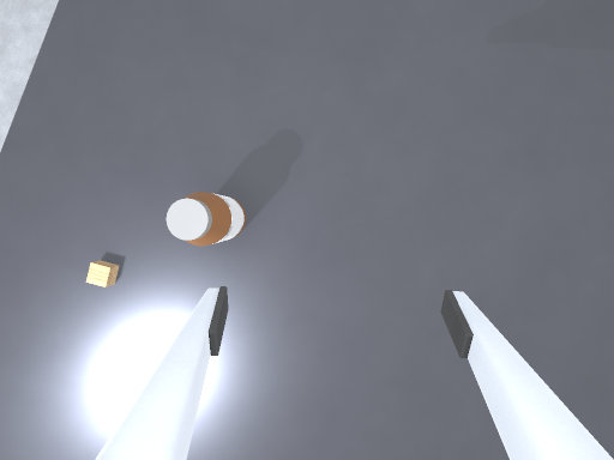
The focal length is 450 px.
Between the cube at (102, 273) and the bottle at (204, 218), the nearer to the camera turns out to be the bottle.
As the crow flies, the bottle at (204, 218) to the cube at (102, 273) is 7.1 inches.
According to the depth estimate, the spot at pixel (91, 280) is 17.4 inches from the camera.
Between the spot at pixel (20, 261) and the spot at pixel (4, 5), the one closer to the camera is the spot at pixel (20, 261).
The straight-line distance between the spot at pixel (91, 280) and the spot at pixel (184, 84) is 8.5 inches.
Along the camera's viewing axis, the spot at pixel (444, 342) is 18.0 inches out.
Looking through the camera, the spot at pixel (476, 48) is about 17.6 inches away.
